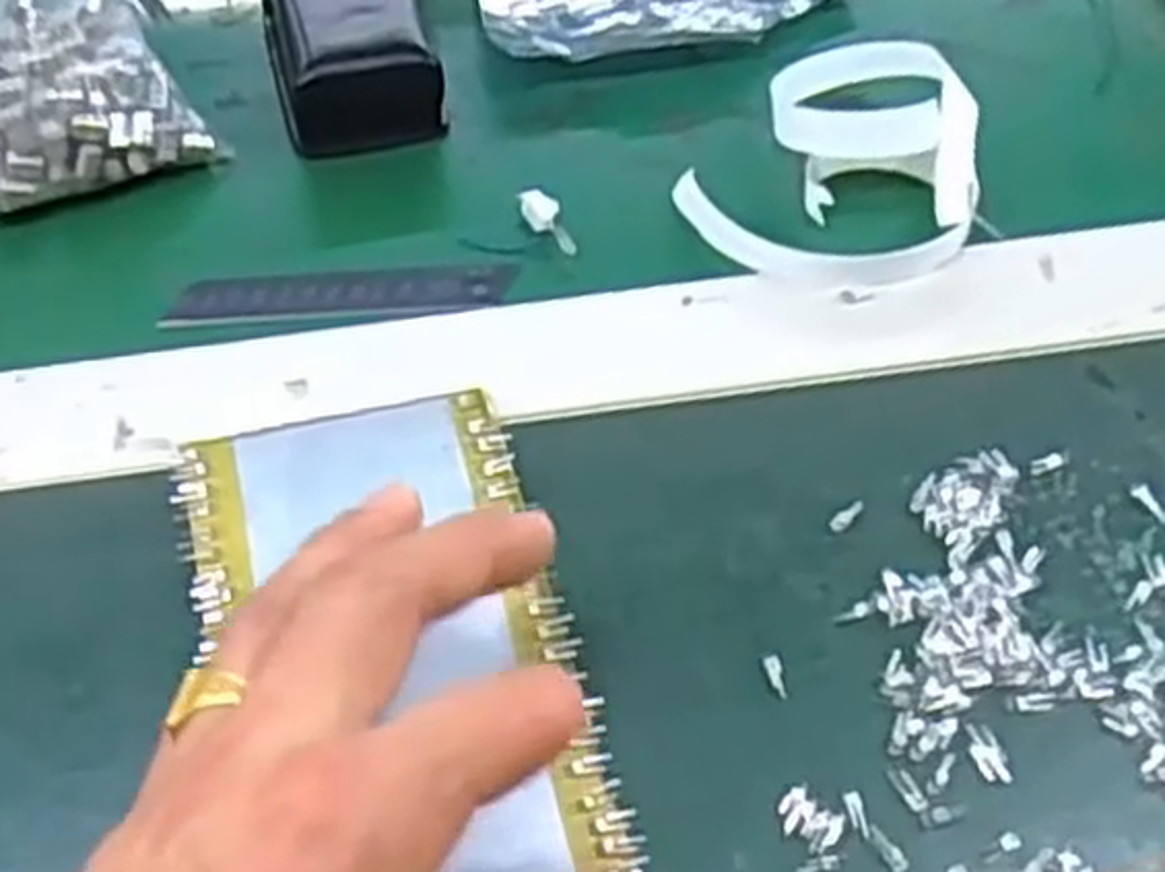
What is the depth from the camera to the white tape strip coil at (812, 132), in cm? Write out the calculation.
Edges: (670, 192), (979, 192)
Actual size parallel to the image plane ≈ 9.0 cm
Apparent size = 979 - 670 = 309 px
Focal length ≈ 1440 px
Depth = focal length * actual size / apparent size = 1440 * 9.0 / 309 = 41.9 cm
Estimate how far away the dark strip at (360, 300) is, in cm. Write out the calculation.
Edges: (171, 304), (511, 285)
Actual size parallel to the image plane ≈ 10.0 cm
Apparent size = sqrt((511 - 171)^2 + (304 - 285)^2) = 341 px
Depth = focal length * actual size / apparent size = 1440 * 10.0 / 341 = 42.2 cm
